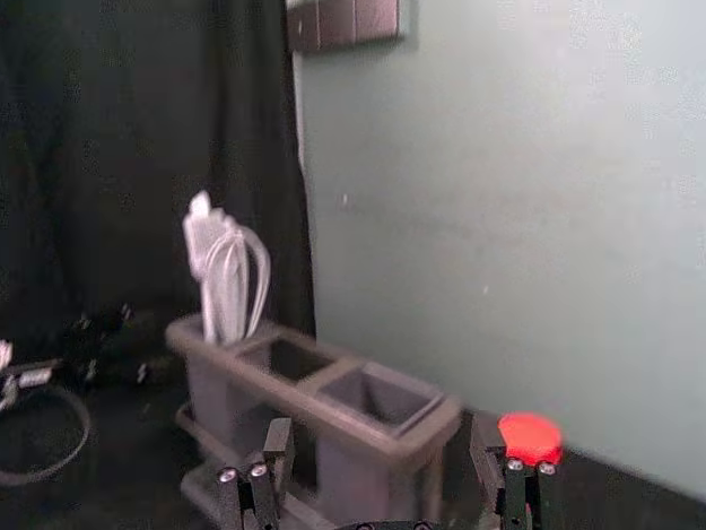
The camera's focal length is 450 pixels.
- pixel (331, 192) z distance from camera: 96.3 centimetres.
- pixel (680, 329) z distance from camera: 61.7 centimetres.
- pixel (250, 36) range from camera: 87.7 centimetres.
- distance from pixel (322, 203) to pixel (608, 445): 70.0 centimetres.
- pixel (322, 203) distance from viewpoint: 98.8 centimetres.
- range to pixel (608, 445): 71.7 centimetres.
